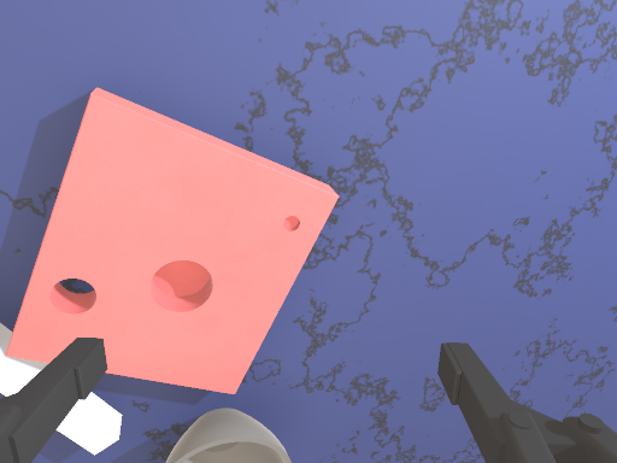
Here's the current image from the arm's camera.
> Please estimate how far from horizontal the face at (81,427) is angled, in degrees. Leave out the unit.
0
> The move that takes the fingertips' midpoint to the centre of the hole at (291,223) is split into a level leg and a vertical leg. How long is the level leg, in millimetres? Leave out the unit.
34
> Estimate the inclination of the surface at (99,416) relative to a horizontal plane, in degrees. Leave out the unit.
89
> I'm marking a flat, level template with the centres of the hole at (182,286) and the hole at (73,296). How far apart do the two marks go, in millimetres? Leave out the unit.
53
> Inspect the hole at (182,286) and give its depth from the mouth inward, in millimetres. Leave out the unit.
16
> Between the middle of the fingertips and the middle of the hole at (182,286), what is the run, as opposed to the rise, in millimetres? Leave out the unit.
49
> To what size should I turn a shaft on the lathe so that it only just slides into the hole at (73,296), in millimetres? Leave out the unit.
21
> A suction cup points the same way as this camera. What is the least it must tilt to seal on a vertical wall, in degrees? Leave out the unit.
60
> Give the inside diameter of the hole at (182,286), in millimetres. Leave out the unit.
32
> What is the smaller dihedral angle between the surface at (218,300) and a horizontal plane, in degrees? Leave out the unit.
0
